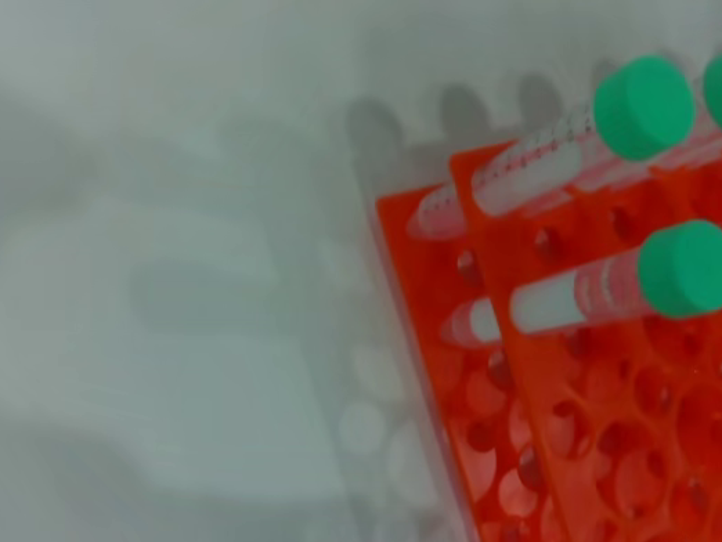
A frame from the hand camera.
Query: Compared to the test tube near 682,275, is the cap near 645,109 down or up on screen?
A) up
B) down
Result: A
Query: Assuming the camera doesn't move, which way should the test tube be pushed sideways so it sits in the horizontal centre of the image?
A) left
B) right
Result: A
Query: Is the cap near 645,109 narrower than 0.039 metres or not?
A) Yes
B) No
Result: A
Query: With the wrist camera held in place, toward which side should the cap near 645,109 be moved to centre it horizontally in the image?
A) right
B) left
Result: B
